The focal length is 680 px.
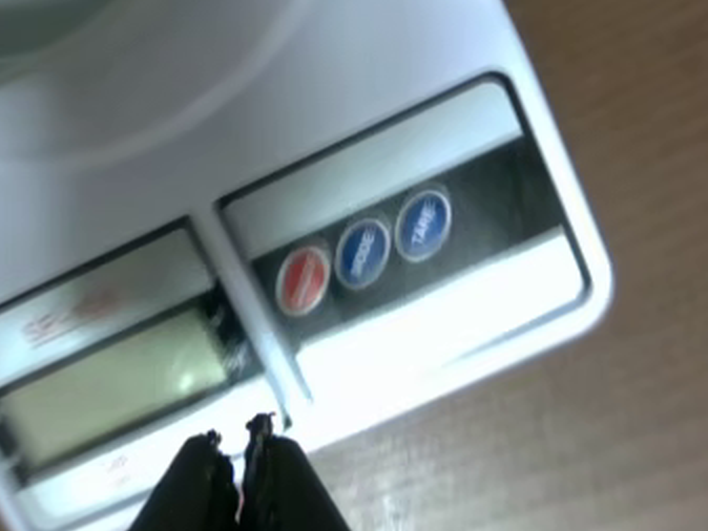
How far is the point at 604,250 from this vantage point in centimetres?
15.8

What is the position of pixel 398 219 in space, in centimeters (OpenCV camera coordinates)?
(0.9, -1.0, 15.1)

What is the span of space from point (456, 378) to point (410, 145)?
53mm

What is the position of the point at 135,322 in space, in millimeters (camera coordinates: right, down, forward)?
(-49, 13, 148)

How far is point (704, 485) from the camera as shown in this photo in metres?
0.181

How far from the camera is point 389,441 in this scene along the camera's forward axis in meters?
0.174

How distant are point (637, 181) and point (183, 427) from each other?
12.2 centimetres

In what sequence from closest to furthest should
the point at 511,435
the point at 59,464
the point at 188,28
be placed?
the point at 188,28
the point at 59,464
the point at 511,435

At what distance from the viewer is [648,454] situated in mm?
180

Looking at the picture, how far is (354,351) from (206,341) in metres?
0.033

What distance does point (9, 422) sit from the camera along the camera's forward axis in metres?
0.148

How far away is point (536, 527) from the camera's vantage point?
0.179m

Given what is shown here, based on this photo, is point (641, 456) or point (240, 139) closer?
point (240, 139)

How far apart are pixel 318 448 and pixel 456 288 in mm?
54

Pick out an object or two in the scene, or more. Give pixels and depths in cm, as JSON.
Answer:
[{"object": "scale", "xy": [179, 177], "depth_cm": 14.3}]

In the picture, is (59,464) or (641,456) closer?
(59,464)

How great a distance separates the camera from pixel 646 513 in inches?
7.12

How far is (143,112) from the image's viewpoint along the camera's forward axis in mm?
134
